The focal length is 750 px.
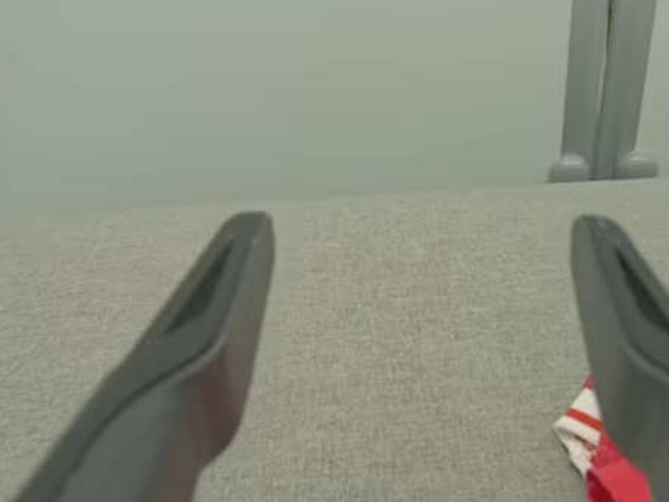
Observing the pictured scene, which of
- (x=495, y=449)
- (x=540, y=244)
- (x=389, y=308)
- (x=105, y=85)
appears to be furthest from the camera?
(x=105, y=85)

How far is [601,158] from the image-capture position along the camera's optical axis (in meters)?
0.711

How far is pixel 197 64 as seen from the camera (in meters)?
0.673

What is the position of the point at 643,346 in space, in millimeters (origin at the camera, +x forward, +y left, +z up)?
(84, -36, -11)

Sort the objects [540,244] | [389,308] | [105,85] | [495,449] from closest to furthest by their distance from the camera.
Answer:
[495,449], [389,308], [540,244], [105,85]

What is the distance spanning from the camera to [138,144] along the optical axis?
721 mm

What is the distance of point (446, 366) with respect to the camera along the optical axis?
0.285m

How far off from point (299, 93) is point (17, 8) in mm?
255

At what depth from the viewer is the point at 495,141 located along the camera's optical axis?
703 mm

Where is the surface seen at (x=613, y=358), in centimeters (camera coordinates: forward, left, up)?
(8.9, -3.4, -1.3)

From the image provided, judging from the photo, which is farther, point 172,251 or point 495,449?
point 172,251

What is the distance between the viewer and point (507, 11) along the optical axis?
2.073ft

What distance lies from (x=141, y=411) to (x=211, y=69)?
2.085ft

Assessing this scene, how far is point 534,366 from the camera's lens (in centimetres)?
27.9

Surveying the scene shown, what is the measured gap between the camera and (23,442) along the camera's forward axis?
28.1 centimetres

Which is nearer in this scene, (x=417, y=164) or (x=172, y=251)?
(x=172, y=251)

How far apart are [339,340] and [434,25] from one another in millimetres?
423

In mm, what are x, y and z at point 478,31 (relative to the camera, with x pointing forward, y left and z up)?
(643, -130, 198)

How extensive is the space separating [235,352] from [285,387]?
202mm

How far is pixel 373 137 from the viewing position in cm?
70.5

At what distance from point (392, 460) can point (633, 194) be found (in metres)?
0.228

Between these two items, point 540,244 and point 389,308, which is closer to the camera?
point 389,308

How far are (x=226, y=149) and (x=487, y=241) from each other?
16.20 inches
